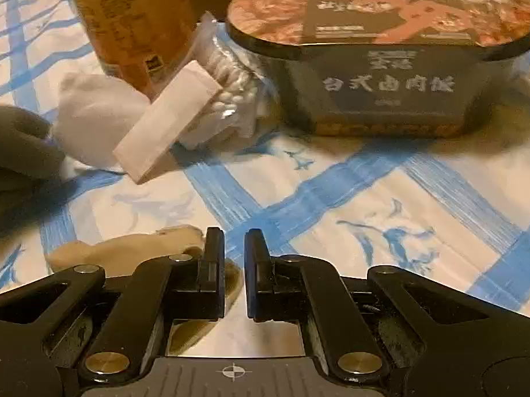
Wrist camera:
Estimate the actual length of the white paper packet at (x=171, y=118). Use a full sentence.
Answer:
Lengthwise, the white paper packet at (x=171, y=118) comes in at around 90 millimeters.
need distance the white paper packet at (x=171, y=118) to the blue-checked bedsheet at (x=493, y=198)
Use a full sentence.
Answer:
The vector from the white paper packet at (x=171, y=118) to the blue-checked bedsheet at (x=493, y=198) has a length of 211 millimeters.
